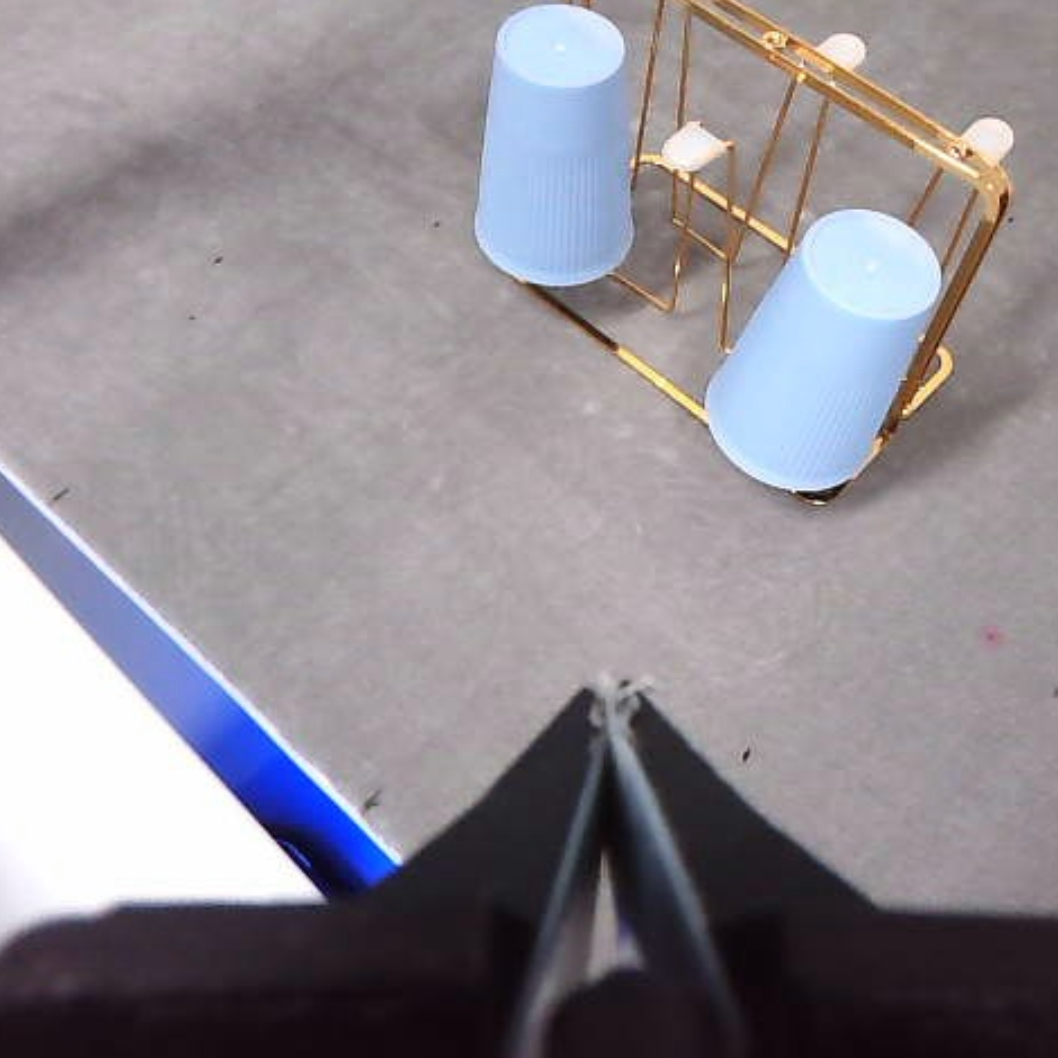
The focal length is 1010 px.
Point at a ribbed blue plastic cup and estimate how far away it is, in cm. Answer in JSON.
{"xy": [552, 208], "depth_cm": 46.4}
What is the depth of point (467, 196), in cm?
59.0
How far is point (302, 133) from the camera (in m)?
0.605
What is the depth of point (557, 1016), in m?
0.082
